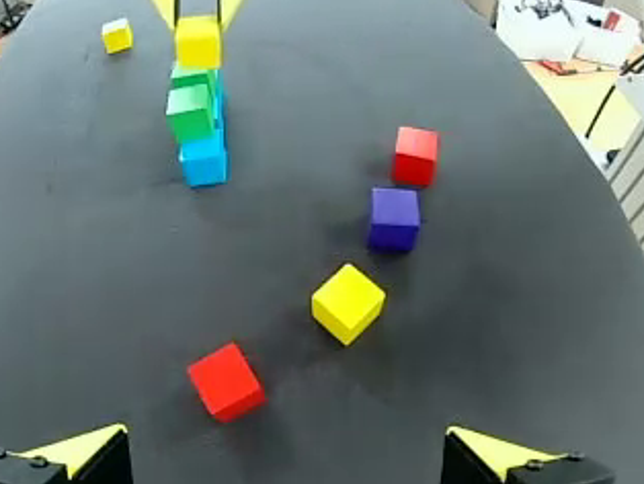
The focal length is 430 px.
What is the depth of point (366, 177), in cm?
32.0
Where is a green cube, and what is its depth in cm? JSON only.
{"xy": [189, 113], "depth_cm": 28.6}
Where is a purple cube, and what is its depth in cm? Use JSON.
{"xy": [394, 206], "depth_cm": 26.9}
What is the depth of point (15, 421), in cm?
24.3
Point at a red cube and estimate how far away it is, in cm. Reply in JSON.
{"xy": [230, 390], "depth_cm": 22.0}
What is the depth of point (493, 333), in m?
0.253
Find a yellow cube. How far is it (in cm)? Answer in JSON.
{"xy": [343, 306], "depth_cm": 23.9}
